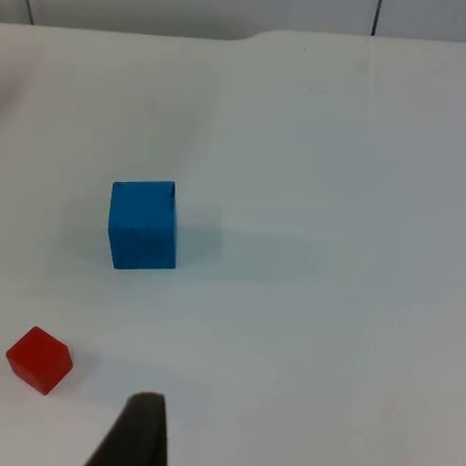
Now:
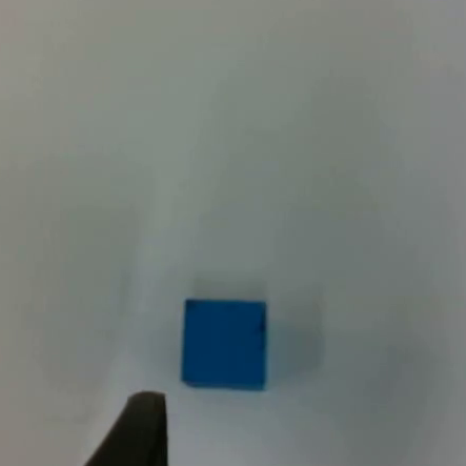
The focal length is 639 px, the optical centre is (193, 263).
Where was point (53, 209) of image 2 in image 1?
[10, 166]
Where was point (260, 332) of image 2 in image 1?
[171, 195]
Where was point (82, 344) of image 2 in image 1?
[28, 243]
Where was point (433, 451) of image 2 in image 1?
[312, 295]
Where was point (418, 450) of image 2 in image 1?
[300, 295]
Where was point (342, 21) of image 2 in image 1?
[229, 67]
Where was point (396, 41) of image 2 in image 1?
[267, 76]
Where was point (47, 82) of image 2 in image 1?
[12, 98]
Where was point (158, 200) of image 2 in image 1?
[94, 159]
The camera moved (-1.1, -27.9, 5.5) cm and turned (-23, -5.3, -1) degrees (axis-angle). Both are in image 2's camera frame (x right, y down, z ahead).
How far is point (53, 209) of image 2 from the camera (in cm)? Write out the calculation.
Same point in image 1: (10, 166)
Lens distortion: small
Without the rotation = (10, 166) rotated by (23, 5.3, 1) degrees = (54, -128)
Disparity in y = -128 − 209 = -337 px
Pixels from centre = -128 − 263 = -391 px
Depth = (focal length × move down − pixels from centre × move ahead) / disparity = (639 × (-27.9) − (-391) × 5.5) / (-337) = (-17828.1 − (-2150.5)) / (-337) = -15677.6 / (-337) = 46.5 cm
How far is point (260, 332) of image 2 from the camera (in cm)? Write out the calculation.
Same point in image 1: (171, 195)
Lens distortion: small
Without the rotation = (171, 195) rotated by (23, 5.3, 1) degrees = (236, -93)
Disparity in y = -93 − 332 = -425 px
Pixels from centre = -93 − 263 = -356 px
Depth = (focal length × move down − pixels from centre × move ahead) / disparity = (639 × (-27.9) − (-356) × 5.5) / (-425) = (-17828.1 − (-1958)) / (-425) = -15870.1 / (-425) = 37.3 cm
